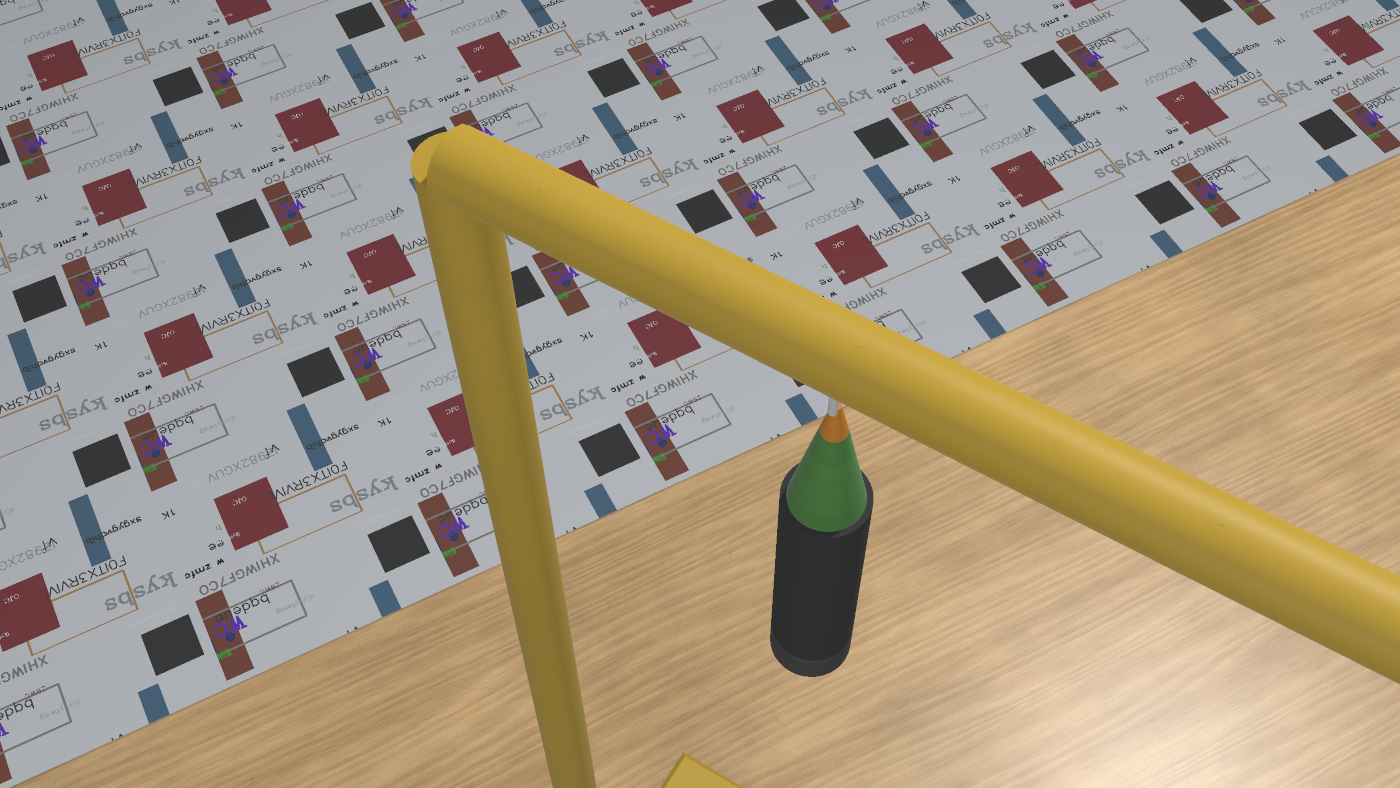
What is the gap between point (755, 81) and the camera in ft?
6.638

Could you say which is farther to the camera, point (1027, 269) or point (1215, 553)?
point (1027, 269)

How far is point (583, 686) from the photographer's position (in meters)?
0.709

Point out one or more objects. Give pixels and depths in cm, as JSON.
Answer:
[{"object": "marker", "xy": [820, 552], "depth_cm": 28.0}]

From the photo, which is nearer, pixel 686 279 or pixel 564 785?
pixel 686 279

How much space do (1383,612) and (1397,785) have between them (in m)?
0.525

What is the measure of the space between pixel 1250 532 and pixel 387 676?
21.35 inches

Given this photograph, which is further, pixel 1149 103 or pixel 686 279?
pixel 1149 103

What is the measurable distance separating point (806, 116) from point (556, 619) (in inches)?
65.02

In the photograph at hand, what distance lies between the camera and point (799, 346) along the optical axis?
0.239 metres

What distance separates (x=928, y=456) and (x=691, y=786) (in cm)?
19.4

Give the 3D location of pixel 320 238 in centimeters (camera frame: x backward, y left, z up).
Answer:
(-189.6, 42.9, 17.6)

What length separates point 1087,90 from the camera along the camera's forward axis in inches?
79.19

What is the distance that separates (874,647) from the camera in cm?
71.8

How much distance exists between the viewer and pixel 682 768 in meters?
0.676

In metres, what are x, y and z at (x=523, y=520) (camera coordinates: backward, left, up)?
(-0.350, 0.037, -0.026)

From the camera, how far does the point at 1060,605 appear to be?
28.65 inches

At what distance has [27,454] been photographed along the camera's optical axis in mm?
1742
